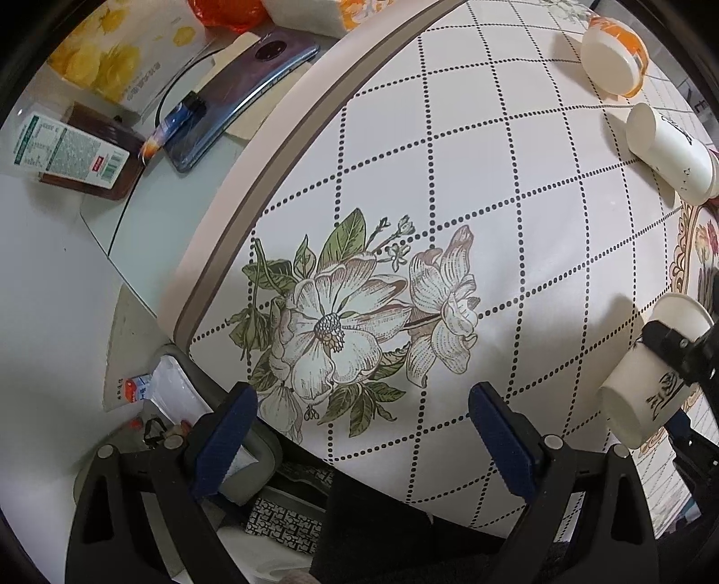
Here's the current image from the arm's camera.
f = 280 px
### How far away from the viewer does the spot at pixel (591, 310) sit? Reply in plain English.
About 14.0 cm from the camera.

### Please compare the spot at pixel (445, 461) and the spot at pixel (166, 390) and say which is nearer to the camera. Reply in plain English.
The spot at pixel (445, 461) is closest.

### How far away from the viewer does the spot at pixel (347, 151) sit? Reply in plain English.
Around 15.7 cm.

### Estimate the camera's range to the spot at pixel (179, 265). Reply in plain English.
Depth: 17.9 cm.

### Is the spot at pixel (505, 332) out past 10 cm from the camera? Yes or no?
yes

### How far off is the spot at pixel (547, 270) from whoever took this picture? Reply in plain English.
Estimated at 14.4 cm.

